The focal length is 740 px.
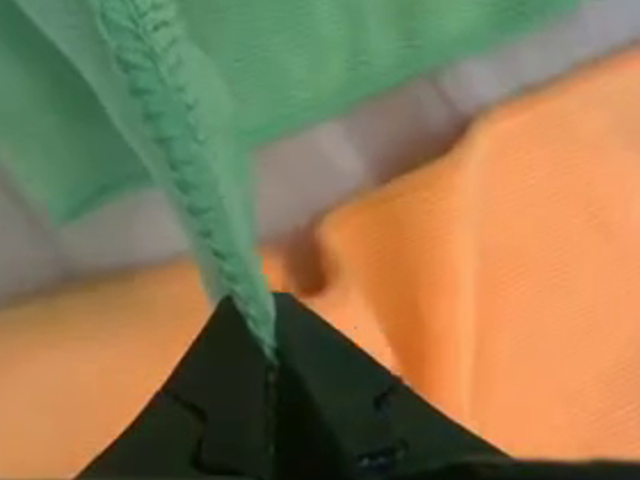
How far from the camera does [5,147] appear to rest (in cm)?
18.9

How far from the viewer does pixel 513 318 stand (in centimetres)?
24.7

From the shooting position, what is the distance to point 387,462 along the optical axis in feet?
0.210

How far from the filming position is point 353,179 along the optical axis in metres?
0.228

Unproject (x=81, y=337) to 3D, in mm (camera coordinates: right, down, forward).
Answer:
(-65, 26, 195)

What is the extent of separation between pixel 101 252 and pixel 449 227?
0.334 ft

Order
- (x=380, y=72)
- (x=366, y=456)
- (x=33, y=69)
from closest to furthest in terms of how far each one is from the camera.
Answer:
(x=366, y=456) → (x=33, y=69) → (x=380, y=72)

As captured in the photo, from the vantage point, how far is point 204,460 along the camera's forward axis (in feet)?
0.200

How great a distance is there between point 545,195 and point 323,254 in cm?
7.4

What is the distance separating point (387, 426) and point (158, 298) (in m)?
0.144

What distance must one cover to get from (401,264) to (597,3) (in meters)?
0.106

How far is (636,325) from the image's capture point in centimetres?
26.3

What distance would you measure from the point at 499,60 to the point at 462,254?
0.203 ft

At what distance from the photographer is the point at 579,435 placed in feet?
0.847

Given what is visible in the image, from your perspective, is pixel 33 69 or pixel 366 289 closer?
pixel 33 69

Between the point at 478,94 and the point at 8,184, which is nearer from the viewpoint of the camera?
the point at 8,184

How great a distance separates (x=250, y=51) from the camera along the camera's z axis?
20.9 cm

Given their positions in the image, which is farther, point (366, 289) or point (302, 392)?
point (366, 289)

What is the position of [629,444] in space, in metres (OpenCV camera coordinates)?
(0.097, 0.065, 0.265)

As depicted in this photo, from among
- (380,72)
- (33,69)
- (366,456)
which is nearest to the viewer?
(366,456)

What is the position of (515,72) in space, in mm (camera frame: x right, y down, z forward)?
(59, -53, 244)

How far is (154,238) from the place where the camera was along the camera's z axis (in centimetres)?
20.8

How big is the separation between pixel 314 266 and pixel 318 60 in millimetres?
60
